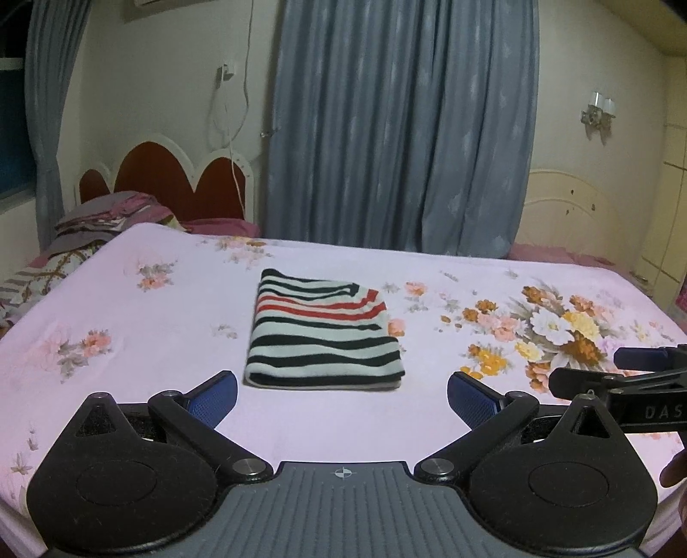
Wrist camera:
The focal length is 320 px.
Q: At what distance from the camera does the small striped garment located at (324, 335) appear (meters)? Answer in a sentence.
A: From the viewpoint of this photo, the small striped garment located at (324, 335) is 0.461 m away.
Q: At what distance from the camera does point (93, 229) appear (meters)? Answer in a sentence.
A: From the viewpoint of this photo, point (93, 229) is 1.219 m away.
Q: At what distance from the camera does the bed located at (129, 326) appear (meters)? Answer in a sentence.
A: From the viewpoint of this photo, the bed located at (129, 326) is 0.475 m away.
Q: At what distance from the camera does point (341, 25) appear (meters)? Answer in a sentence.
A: From the viewpoint of this photo, point (341, 25) is 1.376 m away.
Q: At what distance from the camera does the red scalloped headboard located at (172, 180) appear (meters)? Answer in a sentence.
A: From the viewpoint of this photo, the red scalloped headboard located at (172, 180) is 1.758 m away.
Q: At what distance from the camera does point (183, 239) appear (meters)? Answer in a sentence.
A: From the viewpoint of this photo, point (183, 239) is 0.807 m away.
